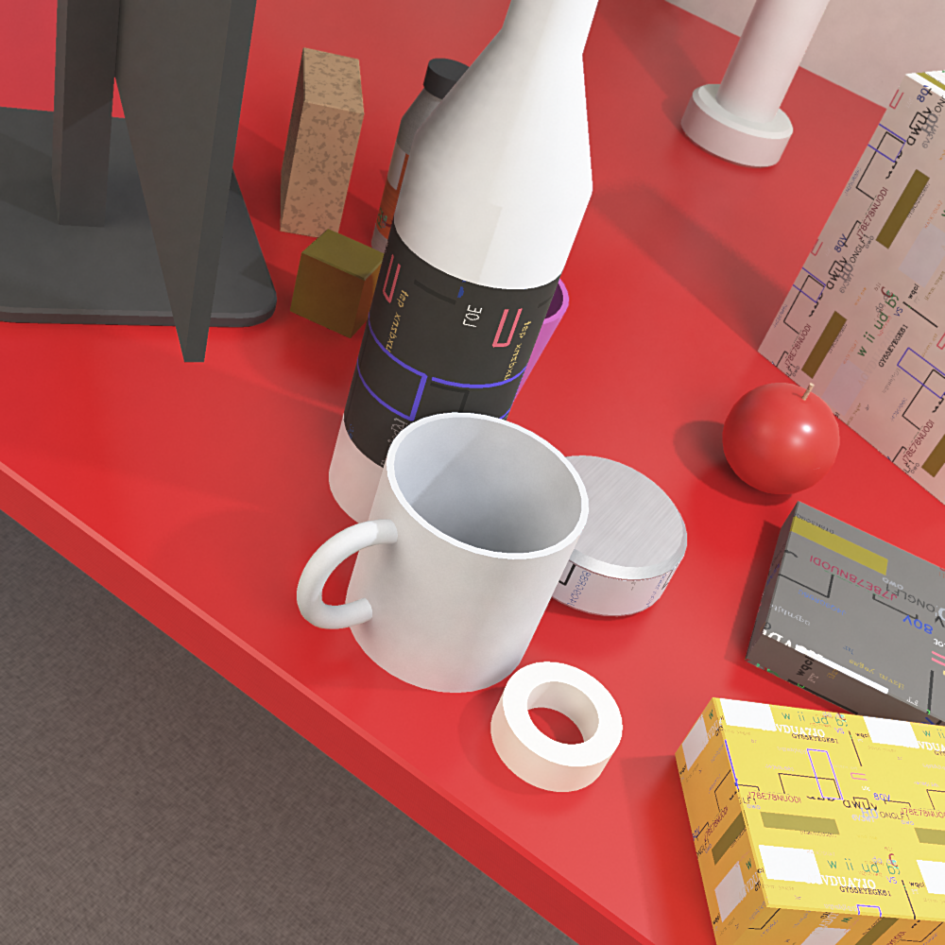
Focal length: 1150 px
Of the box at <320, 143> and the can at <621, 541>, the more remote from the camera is the box.
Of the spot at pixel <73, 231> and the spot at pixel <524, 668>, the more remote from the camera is the spot at pixel <73, 231>.
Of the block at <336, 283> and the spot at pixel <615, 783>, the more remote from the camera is the block at <336, 283>.
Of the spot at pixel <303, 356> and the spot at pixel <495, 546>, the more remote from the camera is the spot at pixel <303, 356>.
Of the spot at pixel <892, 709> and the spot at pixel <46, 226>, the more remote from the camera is the spot at pixel <46, 226>.
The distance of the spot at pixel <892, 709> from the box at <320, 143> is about forty-five centimetres.
